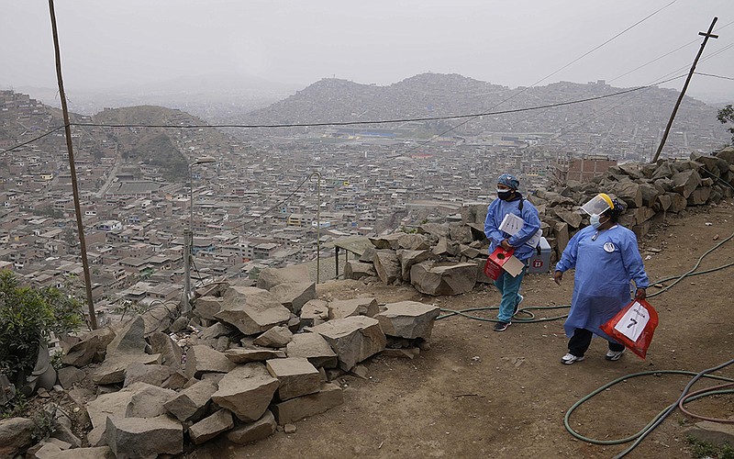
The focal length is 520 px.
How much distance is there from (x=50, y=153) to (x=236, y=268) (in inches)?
558

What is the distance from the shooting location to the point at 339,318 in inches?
249

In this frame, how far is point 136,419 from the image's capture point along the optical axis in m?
4.31

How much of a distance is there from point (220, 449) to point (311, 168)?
2312 centimetres

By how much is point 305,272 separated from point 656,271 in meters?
6.00

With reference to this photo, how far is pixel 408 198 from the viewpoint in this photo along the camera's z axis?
20.8 meters

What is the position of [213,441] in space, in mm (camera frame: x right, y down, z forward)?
(-1321, 1818, 4473)

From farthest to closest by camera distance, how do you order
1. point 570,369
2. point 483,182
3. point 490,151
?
point 490,151 → point 483,182 → point 570,369

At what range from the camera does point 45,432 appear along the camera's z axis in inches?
182

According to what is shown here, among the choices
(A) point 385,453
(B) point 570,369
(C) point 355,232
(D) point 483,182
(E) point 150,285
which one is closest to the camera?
(A) point 385,453

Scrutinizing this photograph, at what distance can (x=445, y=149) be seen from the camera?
32.2 m

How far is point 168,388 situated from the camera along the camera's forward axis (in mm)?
5262

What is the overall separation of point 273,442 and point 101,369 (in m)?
2.83

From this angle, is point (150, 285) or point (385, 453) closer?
point (385, 453)

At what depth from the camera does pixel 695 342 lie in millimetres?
6137

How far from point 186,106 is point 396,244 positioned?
1636 inches

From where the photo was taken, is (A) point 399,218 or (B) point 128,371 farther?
(A) point 399,218

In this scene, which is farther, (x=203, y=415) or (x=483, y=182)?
(x=483, y=182)

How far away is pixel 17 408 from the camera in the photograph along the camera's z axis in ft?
17.4

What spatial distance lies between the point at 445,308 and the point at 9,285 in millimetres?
5409

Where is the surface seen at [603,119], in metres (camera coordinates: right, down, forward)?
(16.52, -7.67, 36.38)

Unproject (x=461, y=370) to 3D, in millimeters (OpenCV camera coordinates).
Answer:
(1057, 1568, 5793)

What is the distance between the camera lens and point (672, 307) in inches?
287
